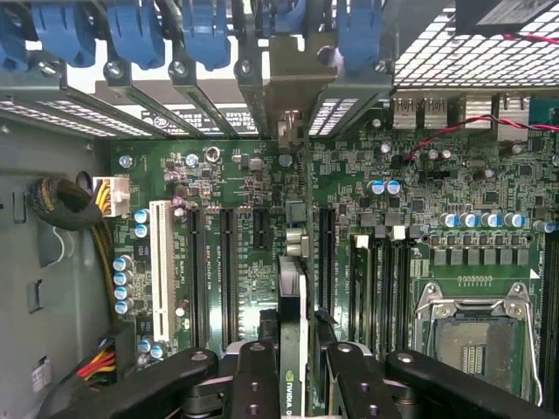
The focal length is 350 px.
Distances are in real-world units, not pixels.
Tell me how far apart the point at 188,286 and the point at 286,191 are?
3.43 inches

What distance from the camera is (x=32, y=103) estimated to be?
12.2cm

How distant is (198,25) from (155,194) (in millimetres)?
145

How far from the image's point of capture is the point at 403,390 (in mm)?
95

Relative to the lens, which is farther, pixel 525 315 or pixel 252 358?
pixel 525 315

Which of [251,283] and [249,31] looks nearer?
[249,31]

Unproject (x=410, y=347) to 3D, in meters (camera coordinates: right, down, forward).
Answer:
(0.085, 0.087, 0.220)

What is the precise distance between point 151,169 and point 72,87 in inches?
4.22

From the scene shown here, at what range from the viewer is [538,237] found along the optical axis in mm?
216

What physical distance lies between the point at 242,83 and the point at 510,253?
201 millimetres

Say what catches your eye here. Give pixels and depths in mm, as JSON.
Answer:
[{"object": "blue clips", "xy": [135, 30], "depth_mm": 89}, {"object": "motherboard", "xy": [236, 175], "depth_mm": 216}]

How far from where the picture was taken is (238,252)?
0.717 feet

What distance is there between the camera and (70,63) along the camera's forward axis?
0.10 metres

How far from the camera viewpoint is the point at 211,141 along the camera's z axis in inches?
8.48

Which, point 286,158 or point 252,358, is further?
point 286,158

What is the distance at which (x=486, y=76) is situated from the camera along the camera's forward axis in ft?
0.51

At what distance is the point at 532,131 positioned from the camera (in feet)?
0.69

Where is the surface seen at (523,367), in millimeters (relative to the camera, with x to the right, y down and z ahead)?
(159, 100, 220)
